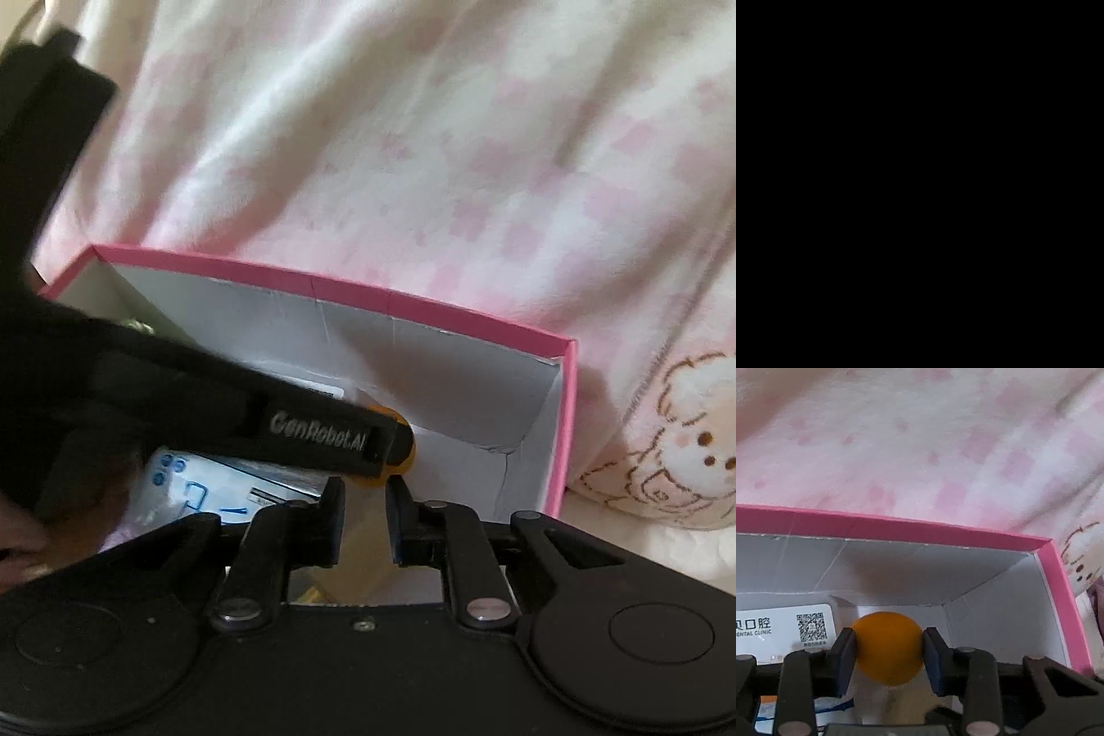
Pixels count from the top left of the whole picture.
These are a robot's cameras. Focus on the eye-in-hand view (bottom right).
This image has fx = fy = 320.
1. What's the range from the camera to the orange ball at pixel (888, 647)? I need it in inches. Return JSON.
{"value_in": 5.7}
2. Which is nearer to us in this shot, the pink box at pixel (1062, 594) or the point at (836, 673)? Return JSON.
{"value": "point at (836, 673)"}
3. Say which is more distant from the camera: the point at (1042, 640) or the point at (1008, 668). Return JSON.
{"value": "point at (1042, 640)"}
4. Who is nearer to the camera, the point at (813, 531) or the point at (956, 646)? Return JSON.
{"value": "point at (813, 531)"}
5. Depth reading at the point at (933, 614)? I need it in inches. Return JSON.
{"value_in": 7.9}
